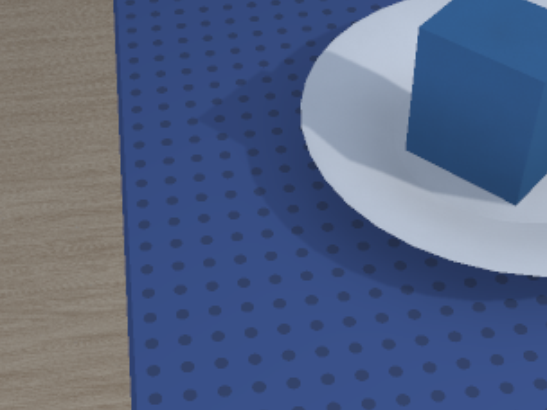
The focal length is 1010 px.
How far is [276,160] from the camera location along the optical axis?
39.8 centimetres

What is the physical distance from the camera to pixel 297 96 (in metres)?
0.426

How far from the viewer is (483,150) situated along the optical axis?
1.208 ft

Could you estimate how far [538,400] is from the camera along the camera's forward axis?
31.8 centimetres

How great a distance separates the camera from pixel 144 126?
16.31 inches

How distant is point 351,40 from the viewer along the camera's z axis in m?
0.426

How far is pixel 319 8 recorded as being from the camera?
471mm

